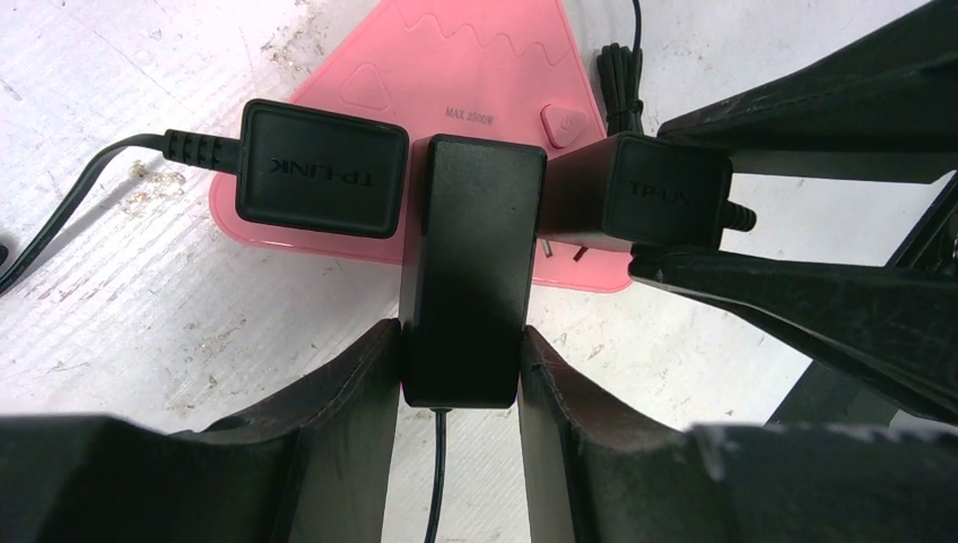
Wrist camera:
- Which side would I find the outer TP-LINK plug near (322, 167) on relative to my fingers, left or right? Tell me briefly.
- To reach the outer TP-LINK plug near (322, 167), the hand has to go left.
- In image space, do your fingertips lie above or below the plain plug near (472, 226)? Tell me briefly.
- The fingertips appear below the plain plug near (472, 226) in the frame.
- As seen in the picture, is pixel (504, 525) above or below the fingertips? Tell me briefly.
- Pixel (504, 525) appears below the fingertips in the picture.
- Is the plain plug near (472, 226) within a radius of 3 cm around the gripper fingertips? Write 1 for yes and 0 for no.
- 0
